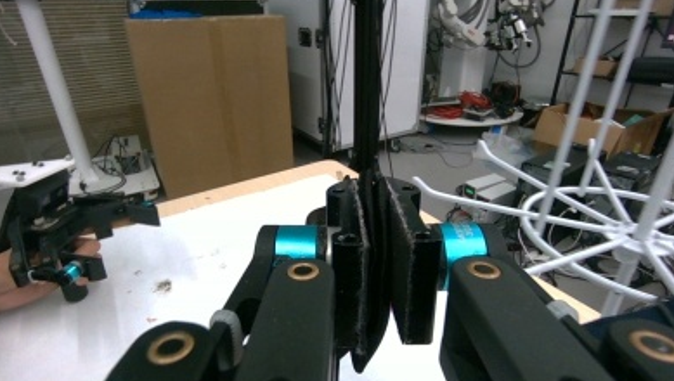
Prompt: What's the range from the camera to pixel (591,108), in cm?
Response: 236.1cm

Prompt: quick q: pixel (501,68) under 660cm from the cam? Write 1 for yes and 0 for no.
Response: 1

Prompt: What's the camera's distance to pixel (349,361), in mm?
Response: 354mm

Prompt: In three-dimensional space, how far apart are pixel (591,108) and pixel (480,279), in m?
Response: 2.824m

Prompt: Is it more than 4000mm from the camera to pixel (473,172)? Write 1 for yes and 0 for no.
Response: 0

